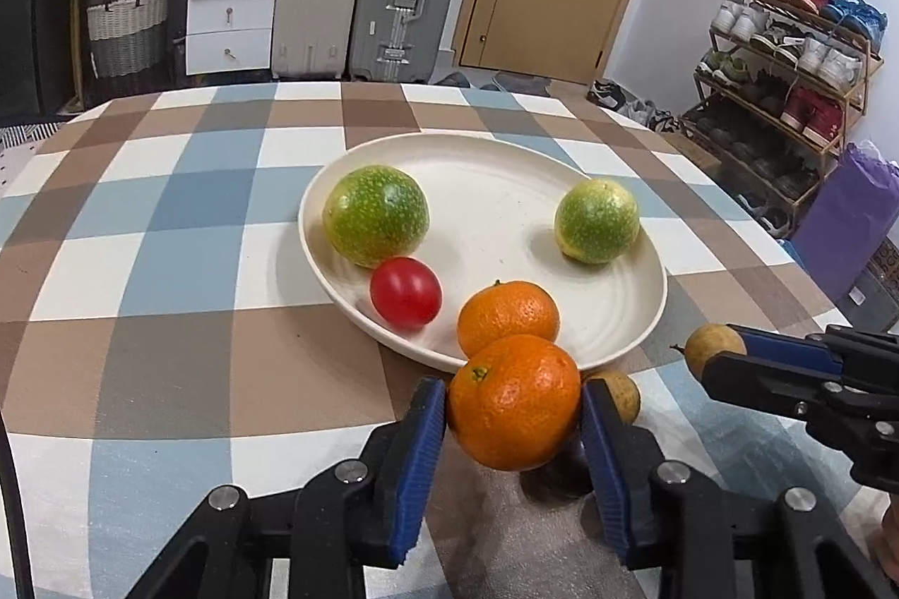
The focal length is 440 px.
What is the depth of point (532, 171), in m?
0.348
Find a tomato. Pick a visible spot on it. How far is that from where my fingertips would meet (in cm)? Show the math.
Where the fingertips would meet: pixel (511, 391), depth ≈ 13.1 cm
Tomato: pixel (406, 291), depth ≈ 19.8 cm
Forward = object depth - fingertip depth = 19.8 - 13.1 = 6.7 cm
Right of the fingertips ≈ -4.9 cm
Down from the fingertips ≈ -2.9 cm
Distance = √(forward² + right² + down²) = √(6.7² + (-4.9)² + (-2.9)²) = 8.8 cm
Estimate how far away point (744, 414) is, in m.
0.236
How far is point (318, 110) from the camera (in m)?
0.382
